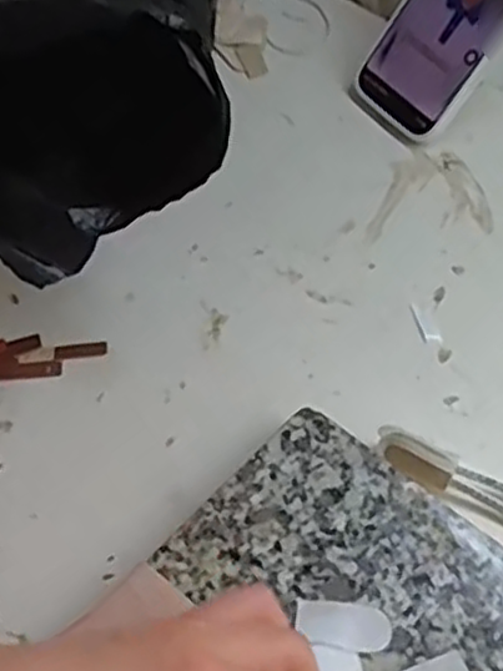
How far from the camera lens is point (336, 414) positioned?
0.47 metres

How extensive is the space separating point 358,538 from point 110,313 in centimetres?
20.8

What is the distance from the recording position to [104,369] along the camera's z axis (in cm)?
49.3

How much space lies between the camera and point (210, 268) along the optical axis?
1.773 ft

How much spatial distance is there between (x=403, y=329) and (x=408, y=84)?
198 mm

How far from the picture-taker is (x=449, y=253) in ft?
1.80

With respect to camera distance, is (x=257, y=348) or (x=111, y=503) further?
(x=257, y=348)

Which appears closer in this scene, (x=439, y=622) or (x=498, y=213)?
(x=439, y=622)

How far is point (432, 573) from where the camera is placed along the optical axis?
39.5 centimetres

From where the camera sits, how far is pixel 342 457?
433 mm

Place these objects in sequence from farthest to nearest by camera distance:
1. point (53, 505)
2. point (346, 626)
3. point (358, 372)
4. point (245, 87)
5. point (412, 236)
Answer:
point (245, 87), point (412, 236), point (358, 372), point (53, 505), point (346, 626)

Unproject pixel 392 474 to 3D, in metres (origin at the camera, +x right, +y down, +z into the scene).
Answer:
(0.072, 0.071, 0.426)

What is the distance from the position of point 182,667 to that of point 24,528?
0.18 m

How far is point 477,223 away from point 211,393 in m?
0.22

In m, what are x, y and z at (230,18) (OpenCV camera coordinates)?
(-0.016, -0.243, 0.676)

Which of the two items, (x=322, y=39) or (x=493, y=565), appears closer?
(x=493, y=565)

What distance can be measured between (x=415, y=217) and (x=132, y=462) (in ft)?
0.83

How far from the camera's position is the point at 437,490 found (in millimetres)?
438

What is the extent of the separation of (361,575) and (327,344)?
0.516 feet

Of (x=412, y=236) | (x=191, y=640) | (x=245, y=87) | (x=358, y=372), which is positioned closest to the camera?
(x=191, y=640)

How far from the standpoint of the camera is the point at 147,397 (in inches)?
18.97

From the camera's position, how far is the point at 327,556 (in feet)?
1.31

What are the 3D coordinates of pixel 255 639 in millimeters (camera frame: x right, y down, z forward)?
(1, 116, 313)
